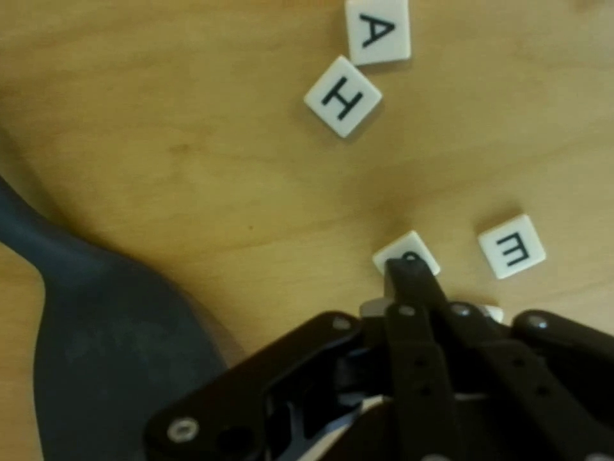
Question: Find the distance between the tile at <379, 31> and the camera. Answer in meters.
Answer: Approx. 0.143 m

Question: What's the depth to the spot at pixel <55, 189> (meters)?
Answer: Approx. 0.180 m

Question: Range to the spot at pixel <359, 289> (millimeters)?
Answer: Approx. 181 mm

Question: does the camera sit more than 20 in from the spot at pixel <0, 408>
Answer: No

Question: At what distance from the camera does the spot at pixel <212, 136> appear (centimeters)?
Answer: Approx. 16.6 cm

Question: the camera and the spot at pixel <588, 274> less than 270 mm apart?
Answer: Yes

